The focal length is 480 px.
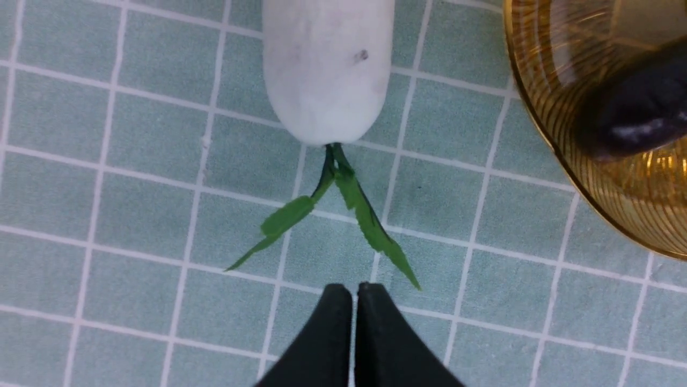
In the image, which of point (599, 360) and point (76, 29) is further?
point (599, 360)

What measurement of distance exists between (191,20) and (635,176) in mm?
237

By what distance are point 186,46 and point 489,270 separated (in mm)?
190

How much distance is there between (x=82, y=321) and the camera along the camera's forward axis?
0.808 feet

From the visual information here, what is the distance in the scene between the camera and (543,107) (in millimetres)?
224

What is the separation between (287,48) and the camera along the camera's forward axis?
197 millimetres

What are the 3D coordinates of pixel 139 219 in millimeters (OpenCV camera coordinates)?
(-103, 10, 243)

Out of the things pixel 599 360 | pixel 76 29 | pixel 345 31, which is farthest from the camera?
pixel 599 360

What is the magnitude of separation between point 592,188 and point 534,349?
0.09 metres

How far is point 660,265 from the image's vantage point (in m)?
0.26

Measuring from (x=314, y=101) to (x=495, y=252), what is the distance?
0.13 meters

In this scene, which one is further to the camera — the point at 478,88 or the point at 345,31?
the point at 478,88

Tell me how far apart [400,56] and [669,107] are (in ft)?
0.40

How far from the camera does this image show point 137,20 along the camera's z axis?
0.24 metres

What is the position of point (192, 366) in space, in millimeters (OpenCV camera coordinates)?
(-79, 86, 251)

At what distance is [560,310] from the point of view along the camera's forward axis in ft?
0.84

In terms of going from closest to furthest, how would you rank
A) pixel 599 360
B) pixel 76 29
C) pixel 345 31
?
pixel 345 31, pixel 76 29, pixel 599 360

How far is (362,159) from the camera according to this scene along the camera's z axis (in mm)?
246

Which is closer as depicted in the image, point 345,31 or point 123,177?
point 345,31

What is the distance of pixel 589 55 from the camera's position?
247 mm

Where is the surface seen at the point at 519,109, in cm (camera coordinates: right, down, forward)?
(8.9, -4.6, 24.9)

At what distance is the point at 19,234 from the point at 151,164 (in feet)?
0.24

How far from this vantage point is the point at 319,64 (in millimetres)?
194
